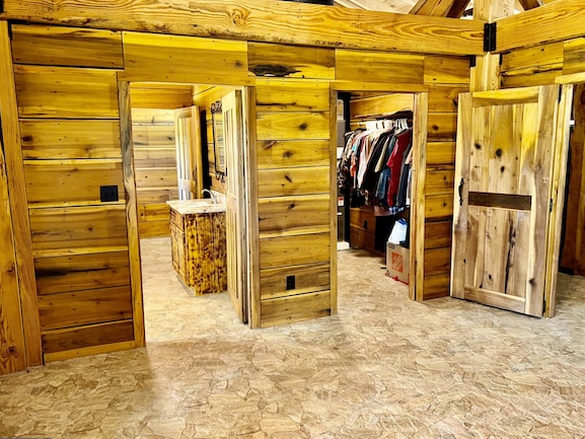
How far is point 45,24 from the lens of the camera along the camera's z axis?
2.81m

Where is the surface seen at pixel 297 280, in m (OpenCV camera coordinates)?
(0.04, 0.49, 3.72)

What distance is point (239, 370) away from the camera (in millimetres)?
2976

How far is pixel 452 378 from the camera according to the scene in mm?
2814

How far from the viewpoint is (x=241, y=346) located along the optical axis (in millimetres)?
3334

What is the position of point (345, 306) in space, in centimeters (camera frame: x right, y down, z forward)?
(47, 78, 409)

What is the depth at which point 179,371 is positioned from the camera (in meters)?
2.98

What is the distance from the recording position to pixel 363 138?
5428 mm

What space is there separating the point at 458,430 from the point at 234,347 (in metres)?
1.62

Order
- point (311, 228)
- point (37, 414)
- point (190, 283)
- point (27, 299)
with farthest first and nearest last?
point (190, 283) > point (311, 228) > point (27, 299) > point (37, 414)

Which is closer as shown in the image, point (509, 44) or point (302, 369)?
point (302, 369)

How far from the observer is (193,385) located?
2799 millimetres

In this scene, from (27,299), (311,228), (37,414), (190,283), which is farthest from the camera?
(190,283)

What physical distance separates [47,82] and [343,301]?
9.44ft

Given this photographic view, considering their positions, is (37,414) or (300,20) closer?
(37,414)

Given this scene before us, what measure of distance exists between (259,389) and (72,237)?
5.15 ft

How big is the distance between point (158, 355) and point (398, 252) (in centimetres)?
263

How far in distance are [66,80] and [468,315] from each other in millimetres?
3469

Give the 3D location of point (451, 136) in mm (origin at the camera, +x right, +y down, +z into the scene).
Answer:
(1414, -738, 4042)

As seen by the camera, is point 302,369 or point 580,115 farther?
point 580,115

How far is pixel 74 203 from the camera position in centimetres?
304

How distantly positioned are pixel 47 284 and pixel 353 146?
12.1 ft

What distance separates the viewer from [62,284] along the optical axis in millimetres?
3074
